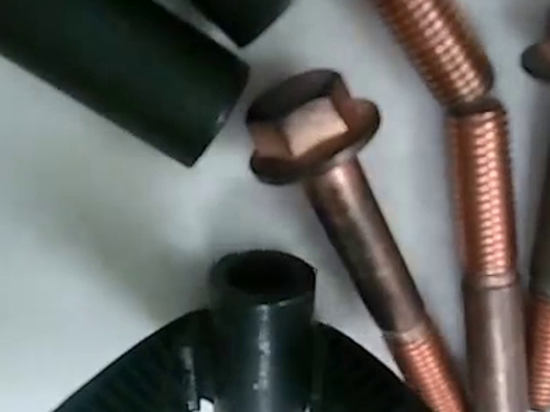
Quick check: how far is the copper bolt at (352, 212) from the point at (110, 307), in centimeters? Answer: Just about 5.5 centimeters.
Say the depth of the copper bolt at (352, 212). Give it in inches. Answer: It's 4.2 inches away.
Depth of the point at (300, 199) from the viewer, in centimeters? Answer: I'd say 12.0 centimeters.
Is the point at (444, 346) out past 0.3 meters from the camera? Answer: nope
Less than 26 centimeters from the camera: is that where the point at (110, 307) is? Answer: yep
